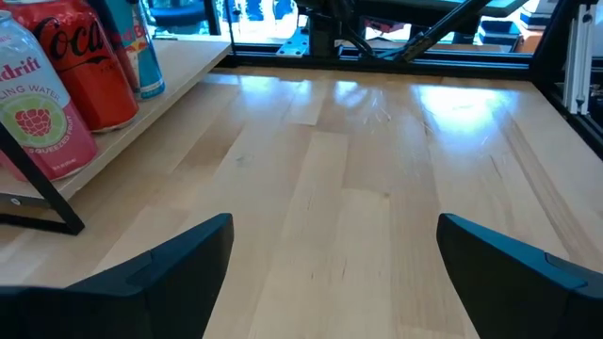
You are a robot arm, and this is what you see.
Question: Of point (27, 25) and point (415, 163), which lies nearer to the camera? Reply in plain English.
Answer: That's point (27, 25).

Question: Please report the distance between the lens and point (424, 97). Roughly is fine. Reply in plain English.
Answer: 455 mm.

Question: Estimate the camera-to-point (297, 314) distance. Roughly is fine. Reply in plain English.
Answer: 214 mm or so.

